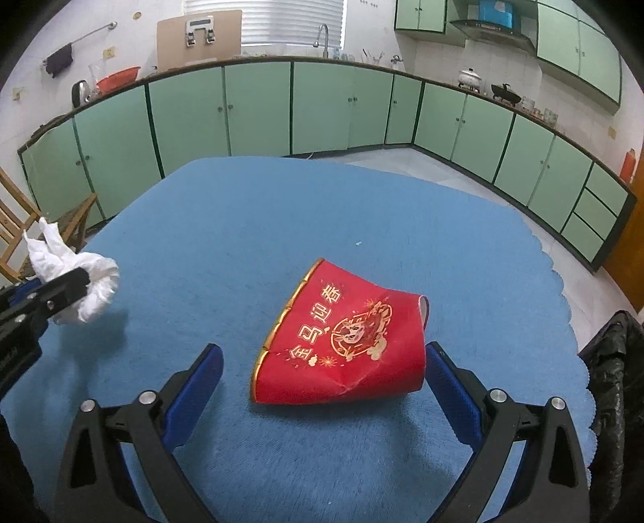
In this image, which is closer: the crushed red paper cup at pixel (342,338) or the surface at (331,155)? crushed red paper cup at pixel (342,338)
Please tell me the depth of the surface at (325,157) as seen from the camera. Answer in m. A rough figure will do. 1.71
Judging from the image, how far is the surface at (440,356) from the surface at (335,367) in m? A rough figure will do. 0.05
